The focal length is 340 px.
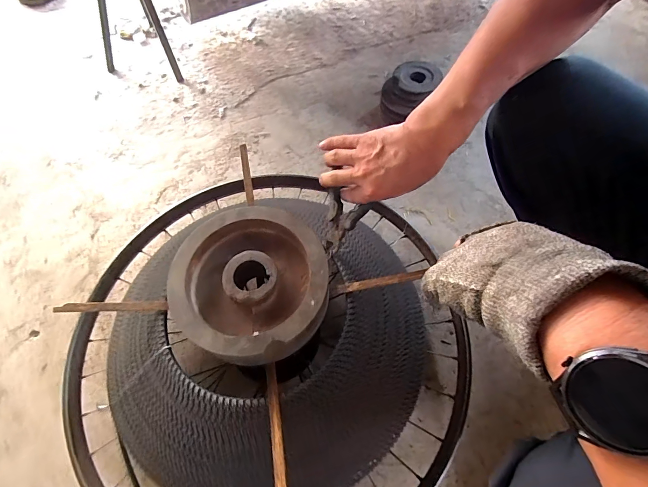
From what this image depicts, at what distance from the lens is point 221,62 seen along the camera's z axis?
102.2 cm

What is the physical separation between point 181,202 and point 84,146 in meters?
0.404

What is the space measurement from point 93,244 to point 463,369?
2.473 ft

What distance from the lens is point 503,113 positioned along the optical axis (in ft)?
1.371

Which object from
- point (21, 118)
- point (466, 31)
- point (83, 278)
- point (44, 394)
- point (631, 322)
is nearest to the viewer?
point (631, 322)

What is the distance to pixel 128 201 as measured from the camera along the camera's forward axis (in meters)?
0.780

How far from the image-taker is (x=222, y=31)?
1094 millimetres

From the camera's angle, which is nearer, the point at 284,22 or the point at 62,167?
the point at 62,167

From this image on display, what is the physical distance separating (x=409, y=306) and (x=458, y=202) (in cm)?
31.7

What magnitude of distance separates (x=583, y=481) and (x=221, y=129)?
3.000ft

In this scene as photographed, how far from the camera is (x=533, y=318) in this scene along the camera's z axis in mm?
192

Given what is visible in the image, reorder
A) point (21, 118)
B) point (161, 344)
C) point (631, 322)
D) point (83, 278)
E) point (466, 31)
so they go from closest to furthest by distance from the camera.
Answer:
point (631, 322)
point (161, 344)
point (83, 278)
point (21, 118)
point (466, 31)

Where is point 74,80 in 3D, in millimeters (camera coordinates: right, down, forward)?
(-726, -473, 996)

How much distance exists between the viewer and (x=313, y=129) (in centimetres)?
88.1

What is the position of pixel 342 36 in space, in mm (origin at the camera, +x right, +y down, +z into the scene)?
(55, -634, 1053)

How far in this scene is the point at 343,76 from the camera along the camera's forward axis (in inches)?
38.41

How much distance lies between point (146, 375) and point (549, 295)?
0.466 meters

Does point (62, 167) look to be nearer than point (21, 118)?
Yes

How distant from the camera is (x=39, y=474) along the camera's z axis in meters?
0.525

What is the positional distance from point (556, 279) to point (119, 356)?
0.562 m

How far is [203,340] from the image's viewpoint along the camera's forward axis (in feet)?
1.256

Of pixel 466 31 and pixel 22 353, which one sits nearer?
pixel 22 353

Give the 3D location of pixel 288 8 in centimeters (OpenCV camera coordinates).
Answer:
(-11.9, -77.7, 113.8)
